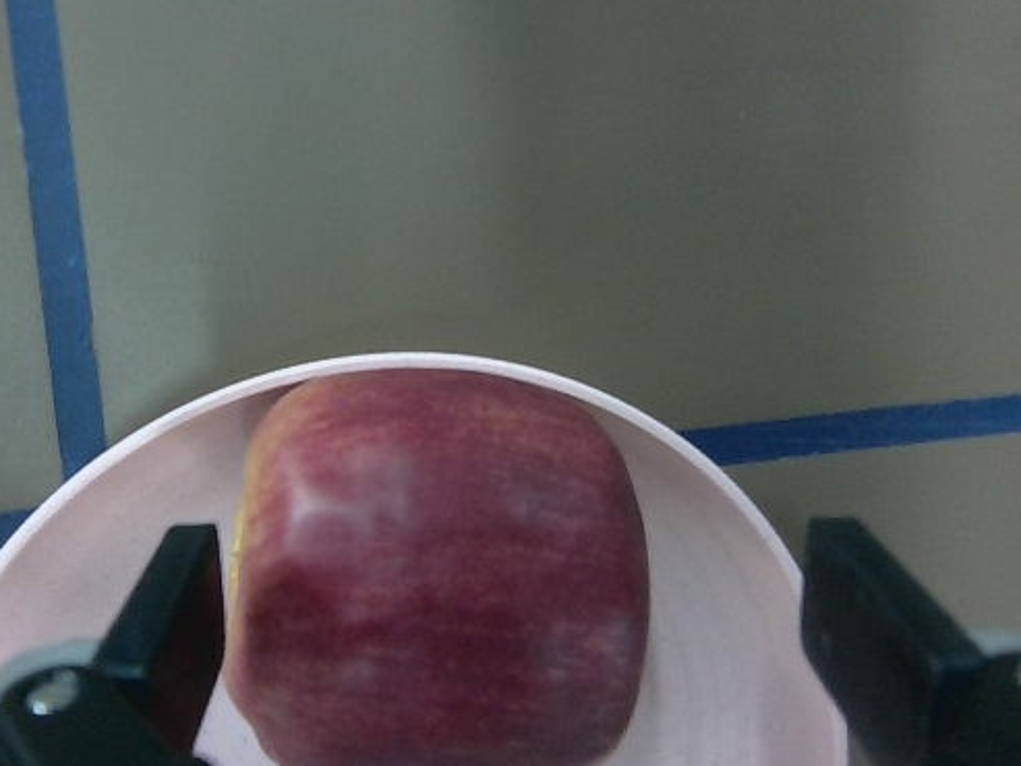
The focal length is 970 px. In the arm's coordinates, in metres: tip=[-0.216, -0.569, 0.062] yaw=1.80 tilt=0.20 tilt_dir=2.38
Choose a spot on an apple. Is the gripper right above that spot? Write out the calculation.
Apple: at (440, 576)
Going straight down, the gripper lands at: (511, 549)
Gap right in the picture: about -0.013 m
Gap up in the picture: about -0.002 m
Picture right, in the arm's axes = (cos(yaw), sin(yaw)) = (cos(1.80), sin(1.80)) = (-0.227, 0.974)
Picture up, in the arm's axes = (-sin(yaw), cos(yaw)) = (-0.974, -0.227)
Move = gap right * picture right + gap up * picture up = -0.013 * (-0.227, 0.974) + (-0.002) * (-0.974, -0.227) = (0.005, -0.012) m
Target = tip + move = (-0.216, -0.569) + (0.005, -0.012) = (-0.211, -0.581) m
Length of the move = sqrt(0.005^2 + (-0.012)^2) = 0.013 m
Lined up (within 0.02 m)? 0.013 < 0.02, so yes
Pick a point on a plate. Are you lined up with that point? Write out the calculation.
Plate: at (736, 733)
Going straight down, the gripper lands at: (511, 549)
Gap right in the picture: about 0.065 m
Gap up in the picture: about -0.069 m
Picture right, in the arm's axes = (cos(yaw), sin(yaw)) = (cos(1.80), sin(1.80)) = (-0.227, 0.974)
Picture up, in the arm's axes = (-sin(yaw), cos(yaw)) = (-0.974, -0.227)
Move = gap right * picture right + gap up * picture up = 0.065 * (-0.227, 0.974) + (-0.069) * (-0.974, -0.227) = (0.052, 0.079) m
Target = tip + move = (-0.216, -0.569) + (0.052, 0.079) = (-0.164, -0.490) m
Length of the move = sqrt(0.052^2 + 0.079^2) = 0.095 m
Lined up (within 0.02 m)? 0.095 >= 0.02, so no
